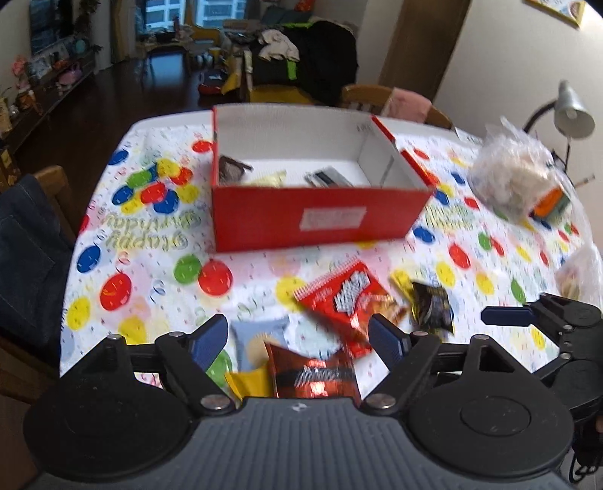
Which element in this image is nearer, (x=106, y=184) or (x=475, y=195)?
(x=106, y=184)

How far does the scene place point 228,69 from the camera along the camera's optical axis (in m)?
2.141

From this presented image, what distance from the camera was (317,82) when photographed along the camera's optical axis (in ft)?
6.009

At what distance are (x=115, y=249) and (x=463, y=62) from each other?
153.5cm

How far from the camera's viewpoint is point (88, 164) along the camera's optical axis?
1.501 meters

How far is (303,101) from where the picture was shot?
2006mm

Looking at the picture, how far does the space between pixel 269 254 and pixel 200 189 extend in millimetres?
167

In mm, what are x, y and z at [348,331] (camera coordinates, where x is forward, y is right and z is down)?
(287, 52, 85)

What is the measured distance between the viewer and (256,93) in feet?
6.085

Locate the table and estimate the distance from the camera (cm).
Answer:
(113, 241), 33.1 cm

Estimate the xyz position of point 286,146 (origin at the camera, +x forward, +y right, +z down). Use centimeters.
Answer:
(48.0, -2.1, -18.6)

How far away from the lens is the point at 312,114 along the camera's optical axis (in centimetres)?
44.4

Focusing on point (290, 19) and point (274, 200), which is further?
point (290, 19)

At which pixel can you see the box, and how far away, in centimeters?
[317,215], 32.9 centimeters

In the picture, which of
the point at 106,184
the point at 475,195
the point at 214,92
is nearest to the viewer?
the point at 106,184

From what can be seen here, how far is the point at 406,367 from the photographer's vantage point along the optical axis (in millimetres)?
75

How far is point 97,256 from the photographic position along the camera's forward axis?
31.2 cm

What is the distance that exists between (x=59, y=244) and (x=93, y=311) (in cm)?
29.2

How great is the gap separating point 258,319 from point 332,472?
0.271m
